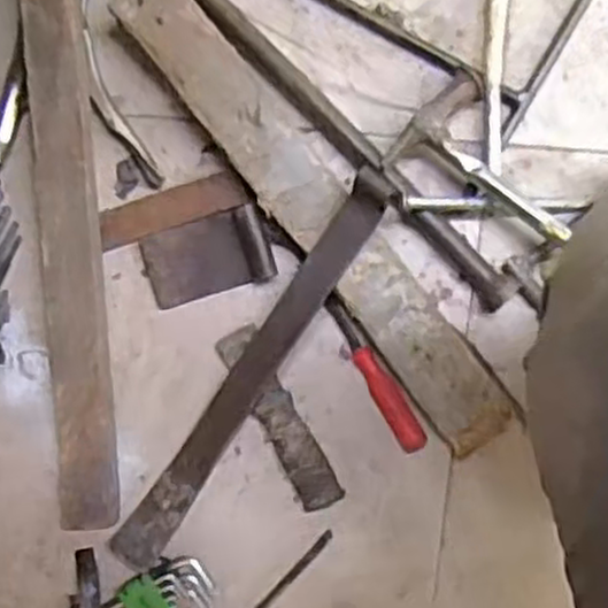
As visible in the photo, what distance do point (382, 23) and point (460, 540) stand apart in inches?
16.72

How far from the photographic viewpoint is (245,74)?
72.0cm

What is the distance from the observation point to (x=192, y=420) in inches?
29.44

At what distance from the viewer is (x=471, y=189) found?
70.6 centimetres

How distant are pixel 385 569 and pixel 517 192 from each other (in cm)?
32.5

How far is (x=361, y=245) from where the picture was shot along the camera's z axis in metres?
0.689

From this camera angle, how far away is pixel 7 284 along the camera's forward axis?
766mm

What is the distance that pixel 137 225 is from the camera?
0.742 m

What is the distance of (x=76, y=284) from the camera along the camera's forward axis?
2.386 ft

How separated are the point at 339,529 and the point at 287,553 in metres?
0.049

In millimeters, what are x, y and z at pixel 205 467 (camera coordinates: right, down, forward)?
(-84, 140, 737)

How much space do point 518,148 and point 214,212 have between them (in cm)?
25.1

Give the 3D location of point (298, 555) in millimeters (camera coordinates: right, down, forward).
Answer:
(-5, 215, 732)

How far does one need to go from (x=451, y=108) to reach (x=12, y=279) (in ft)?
1.299

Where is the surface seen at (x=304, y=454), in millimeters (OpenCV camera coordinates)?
(0, 124, 714)

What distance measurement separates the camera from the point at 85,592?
73.5 cm

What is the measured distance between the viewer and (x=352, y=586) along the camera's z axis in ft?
2.399

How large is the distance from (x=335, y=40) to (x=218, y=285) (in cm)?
22.0
